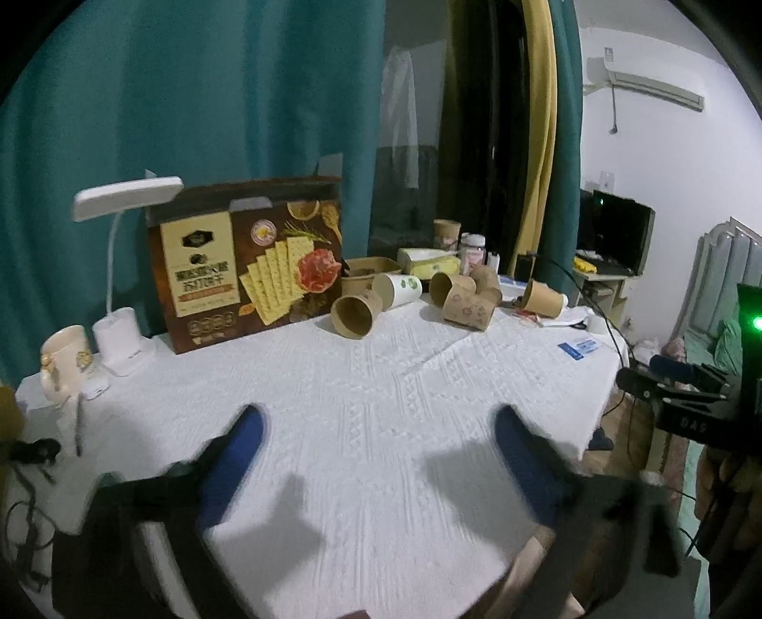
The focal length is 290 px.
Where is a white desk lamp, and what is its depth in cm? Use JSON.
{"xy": [125, 349], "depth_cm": 35.2}
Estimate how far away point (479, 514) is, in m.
0.216
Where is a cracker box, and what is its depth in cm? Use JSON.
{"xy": [244, 258], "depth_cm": 41.6}
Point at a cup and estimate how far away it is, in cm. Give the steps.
Position in the image: (440, 284)
Endpoints: (429, 294), (470, 276)
Size in the image = √((470 - 429)² + (294 - 276)²) = 45 px
Physical size ≈ 9.4 cm
Distance = focal length × physical size / size in the image = 290 × 9.4 / 45 = 60.6 cm
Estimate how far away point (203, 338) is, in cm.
42.2
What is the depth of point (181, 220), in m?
0.332
